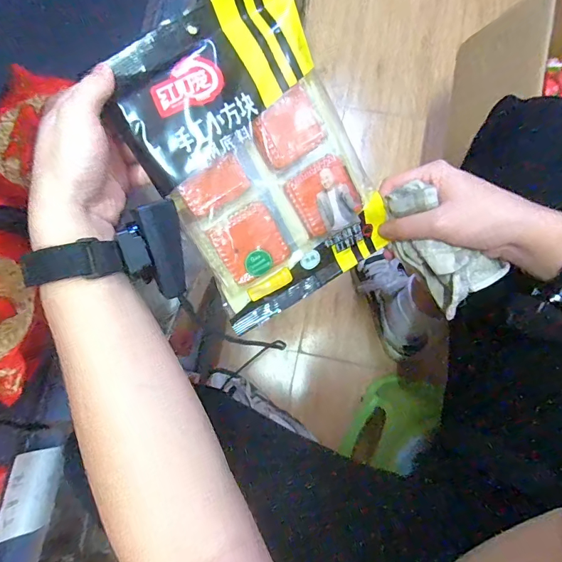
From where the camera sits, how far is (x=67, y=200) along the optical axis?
10.27 inches

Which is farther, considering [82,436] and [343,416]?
[343,416]

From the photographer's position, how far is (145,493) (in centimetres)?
26.5

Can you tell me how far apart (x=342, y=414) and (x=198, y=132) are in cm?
70.7

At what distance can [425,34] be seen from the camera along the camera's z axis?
1.056 m

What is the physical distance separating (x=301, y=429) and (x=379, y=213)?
51.8 cm

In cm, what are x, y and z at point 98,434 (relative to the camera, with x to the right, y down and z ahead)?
(-12.1, 10.2, 26.4)

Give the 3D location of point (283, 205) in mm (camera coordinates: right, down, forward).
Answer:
(2, -69, 364)

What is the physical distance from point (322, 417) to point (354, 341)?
180mm

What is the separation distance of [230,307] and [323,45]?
0.928 metres

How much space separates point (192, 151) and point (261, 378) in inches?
24.85

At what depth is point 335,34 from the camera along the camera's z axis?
3.408 ft

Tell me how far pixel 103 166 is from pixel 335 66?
930 millimetres

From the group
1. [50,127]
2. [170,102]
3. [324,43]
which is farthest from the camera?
[324,43]

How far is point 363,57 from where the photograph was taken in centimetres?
103.1

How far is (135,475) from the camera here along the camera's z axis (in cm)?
26.5

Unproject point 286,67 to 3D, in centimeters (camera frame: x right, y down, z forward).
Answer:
(0.4, -17.1, 32.1)

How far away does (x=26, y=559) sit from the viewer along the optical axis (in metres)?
0.348

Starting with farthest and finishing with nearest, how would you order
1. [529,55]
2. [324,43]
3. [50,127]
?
[324,43] → [529,55] → [50,127]

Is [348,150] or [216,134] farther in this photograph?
[348,150]

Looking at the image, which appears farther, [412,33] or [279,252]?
[412,33]

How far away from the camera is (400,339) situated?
2.590 ft

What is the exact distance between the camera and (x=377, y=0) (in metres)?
1.082
